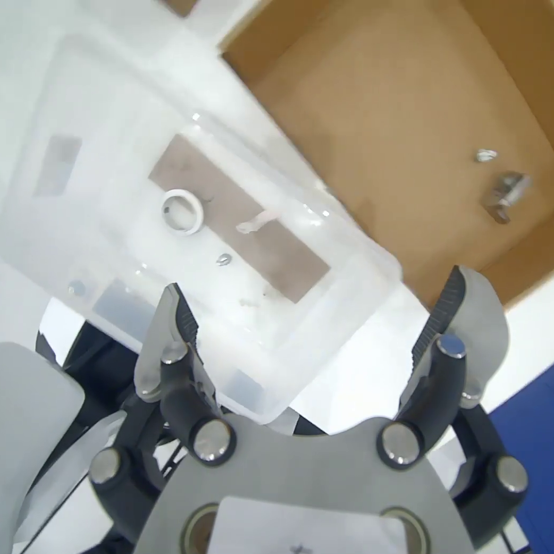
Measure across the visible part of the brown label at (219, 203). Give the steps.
Physical size ≈ 21.8 cm
Edge pixels: (163, 154), (313, 286)
Size in the image = √((313 - 163)² + (286 - 154)²) = 200 px
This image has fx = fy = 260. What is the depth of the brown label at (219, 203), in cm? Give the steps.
Depth = focal length · physical size / size in the image = 260 · 21.8 / 200 = 28.3 cm
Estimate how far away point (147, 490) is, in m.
0.064
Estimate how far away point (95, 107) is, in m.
0.220
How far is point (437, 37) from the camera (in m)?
0.227
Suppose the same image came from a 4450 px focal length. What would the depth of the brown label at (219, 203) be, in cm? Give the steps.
Depth = focal length · physical size / size in the image = 4450 · 21.8 / 200 = 485.1 cm
